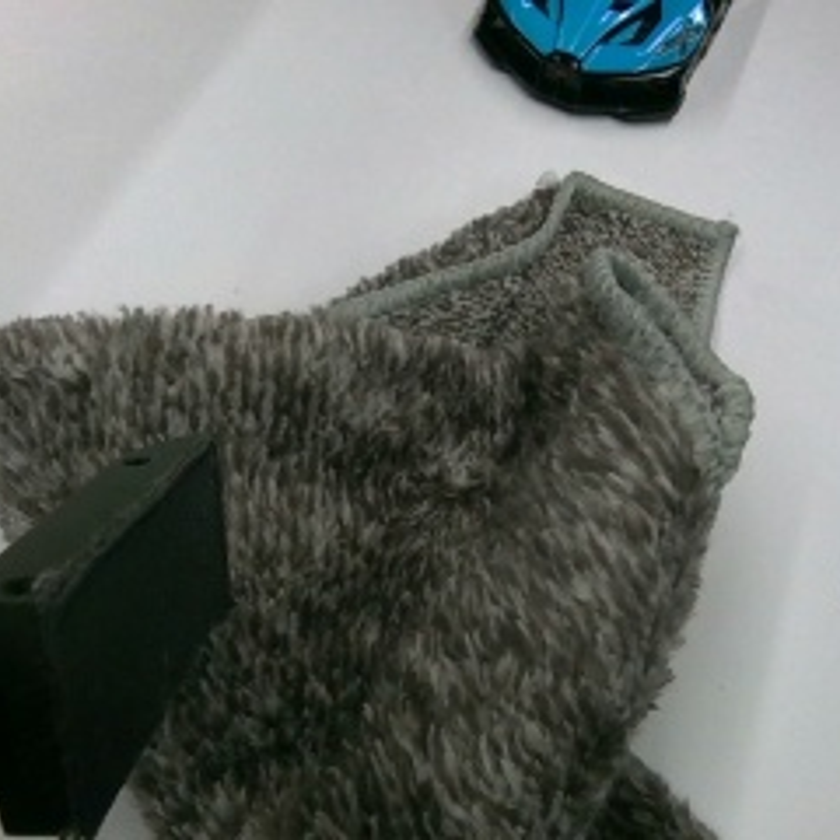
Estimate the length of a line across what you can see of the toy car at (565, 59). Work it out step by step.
True span ≈ 6.0 cm
Edges: (491, 59), (698, 59)
Span in the image = 698 - 491 = 207 px
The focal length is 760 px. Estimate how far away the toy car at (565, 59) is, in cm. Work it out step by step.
Depth = focal length * true span / span in the image = 760 * 6.0 / 207 = 22.0 cm
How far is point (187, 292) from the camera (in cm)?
18.9
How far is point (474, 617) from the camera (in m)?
0.11
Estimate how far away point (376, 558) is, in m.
0.12
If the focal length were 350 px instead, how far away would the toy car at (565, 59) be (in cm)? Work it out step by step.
Depth = focal length * true span / span in the image = 350 * 6.0 / 207 = 10.1 cm
